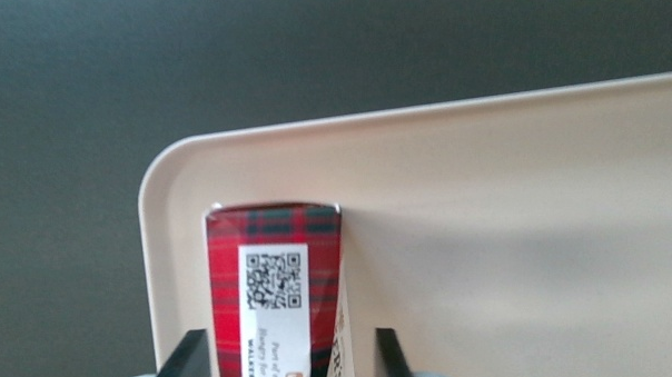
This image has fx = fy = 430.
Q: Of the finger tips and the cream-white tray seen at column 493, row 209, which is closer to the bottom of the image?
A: The finger tips are nearer the bottom of the image than the cream-white tray seen at column 493, row 209.
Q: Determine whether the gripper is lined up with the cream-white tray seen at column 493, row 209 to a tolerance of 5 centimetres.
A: Nope.
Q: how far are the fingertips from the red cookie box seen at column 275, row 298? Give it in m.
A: 0.06 metres, roughly.
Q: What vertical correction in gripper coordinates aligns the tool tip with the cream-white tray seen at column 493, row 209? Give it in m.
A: You'd move 0.04 metres up.
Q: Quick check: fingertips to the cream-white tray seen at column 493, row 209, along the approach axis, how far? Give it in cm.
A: That'd be 6 centimetres.
